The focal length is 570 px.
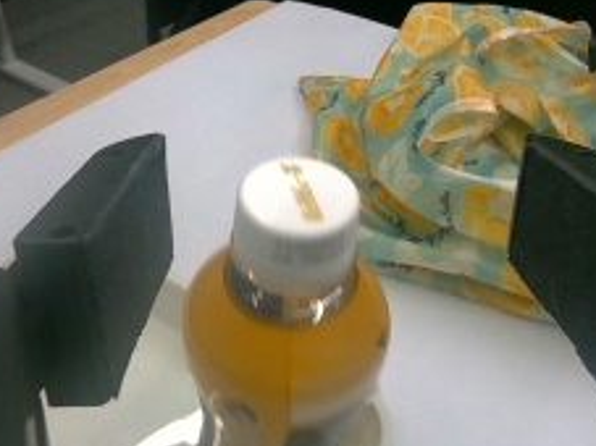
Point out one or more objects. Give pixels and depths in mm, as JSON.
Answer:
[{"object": "bottle", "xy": [287, 337], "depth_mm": 145}]

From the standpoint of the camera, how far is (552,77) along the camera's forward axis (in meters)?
0.433

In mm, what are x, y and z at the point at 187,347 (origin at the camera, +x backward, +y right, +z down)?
(-161, -31, 34)

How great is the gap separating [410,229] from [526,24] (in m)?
0.215

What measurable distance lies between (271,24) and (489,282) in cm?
42.0

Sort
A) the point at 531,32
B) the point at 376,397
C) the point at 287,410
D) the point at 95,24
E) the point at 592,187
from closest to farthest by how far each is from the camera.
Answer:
the point at 592,187
the point at 287,410
the point at 376,397
the point at 531,32
the point at 95,24

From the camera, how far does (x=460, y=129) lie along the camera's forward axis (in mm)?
326

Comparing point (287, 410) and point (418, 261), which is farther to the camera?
point (418, 261)

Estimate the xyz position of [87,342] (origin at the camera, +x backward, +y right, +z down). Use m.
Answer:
(-0.080, -0.029, 0.016)

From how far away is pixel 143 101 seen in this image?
1.595 feet

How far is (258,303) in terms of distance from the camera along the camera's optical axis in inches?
5.74

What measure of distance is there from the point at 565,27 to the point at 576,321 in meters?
0.420

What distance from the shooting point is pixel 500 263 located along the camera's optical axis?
1.001 ft

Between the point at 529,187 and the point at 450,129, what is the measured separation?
23.0cm

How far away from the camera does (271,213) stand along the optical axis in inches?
5.45

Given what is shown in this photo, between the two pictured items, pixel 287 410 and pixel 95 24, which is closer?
pixel 287 410

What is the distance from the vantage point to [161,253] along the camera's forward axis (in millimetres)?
106

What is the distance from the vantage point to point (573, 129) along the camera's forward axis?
393mm
